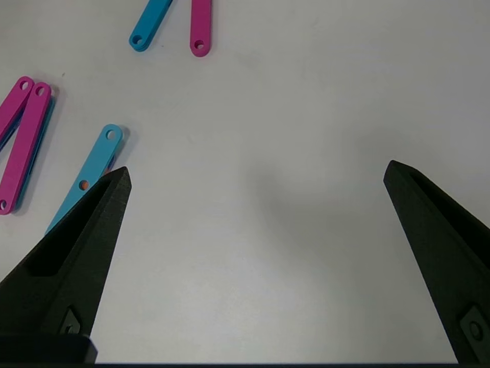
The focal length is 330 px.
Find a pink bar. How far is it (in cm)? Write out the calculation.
Position in the image: (22, 152)
Endpoints: (1, 214), (44, 83)
Size in pixels = sqrt((44 - 1)^2 + (214 - 83)^2) = 138 px
Physical size: about 12.8 cm
Depth = focal length * physical size / size in pixels = 330 * 12.8 / 138 = 30.6 cm
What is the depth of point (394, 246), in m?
0.247
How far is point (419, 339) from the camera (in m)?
0.232
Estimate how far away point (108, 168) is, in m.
0.300
